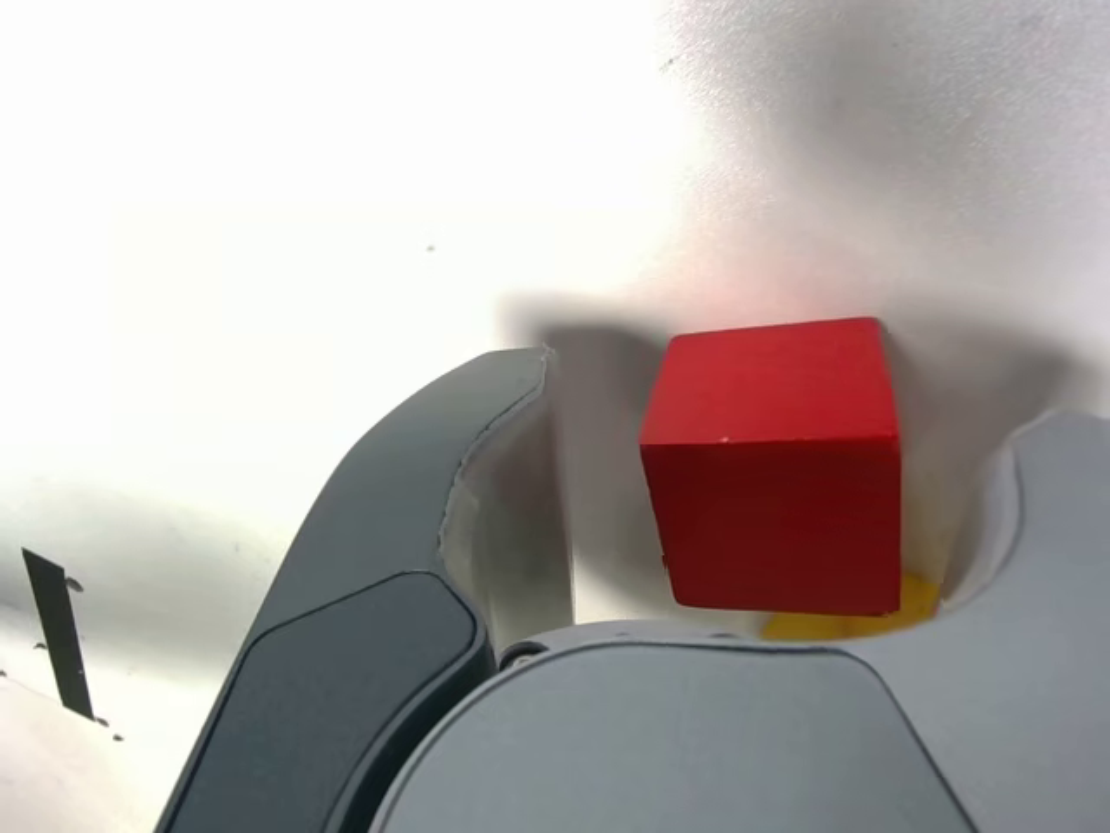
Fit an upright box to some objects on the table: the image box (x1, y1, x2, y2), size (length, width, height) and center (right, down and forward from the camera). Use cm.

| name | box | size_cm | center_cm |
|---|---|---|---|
| red cube | [640, 318, 900, 614] | [3.9, 3.9, 4.1] | [4.2, 0.7, 13.0] |

